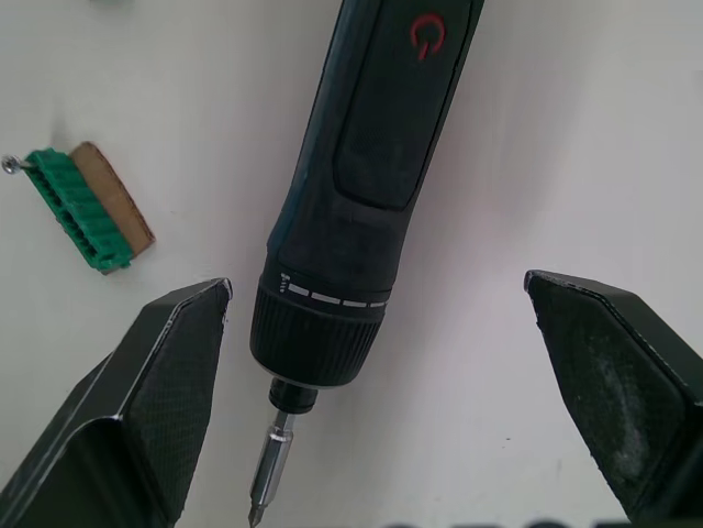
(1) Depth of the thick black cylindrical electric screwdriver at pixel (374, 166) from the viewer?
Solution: The range from the camera to the thick black cylindrical electric screwdriver at pixel (374, 166) is 11.0 cm.
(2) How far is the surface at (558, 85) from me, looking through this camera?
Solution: The surface at (558, 85) is at a depth of 12.9 cm.
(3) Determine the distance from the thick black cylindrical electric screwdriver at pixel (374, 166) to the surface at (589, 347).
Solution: The thick black cylindrical electric screwdriver at pixel (374, 166) and the surface at (589, 347) are 6.3 cm apart.
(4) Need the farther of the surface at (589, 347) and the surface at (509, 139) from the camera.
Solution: Of the surface at (589, 347) and the surface at (509, 139), the camera is farther from the surface at (509, 139).
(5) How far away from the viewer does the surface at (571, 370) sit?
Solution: The surface at (571, 370) sits 8.5 cm from the camera.
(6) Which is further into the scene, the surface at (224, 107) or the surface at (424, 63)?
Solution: Comparing how far the surface at (224, 107) and the surface at (424, 63) are from the camera, the farther is the surface at (224, 107).
